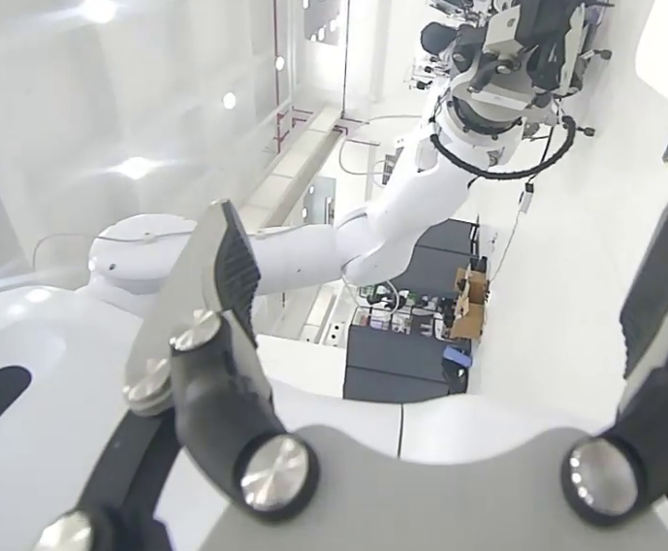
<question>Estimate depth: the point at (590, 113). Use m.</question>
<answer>2.229 m</answer>
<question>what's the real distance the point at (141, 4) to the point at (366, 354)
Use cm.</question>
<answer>474.0 cm</answer>
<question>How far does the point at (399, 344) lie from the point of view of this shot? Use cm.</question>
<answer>518.0 cm</answer>
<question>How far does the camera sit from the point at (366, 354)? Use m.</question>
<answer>5.346 m</answer>
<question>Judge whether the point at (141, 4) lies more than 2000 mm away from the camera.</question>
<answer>Yes</answer>
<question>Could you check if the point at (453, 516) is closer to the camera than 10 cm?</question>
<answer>Yes</answer>
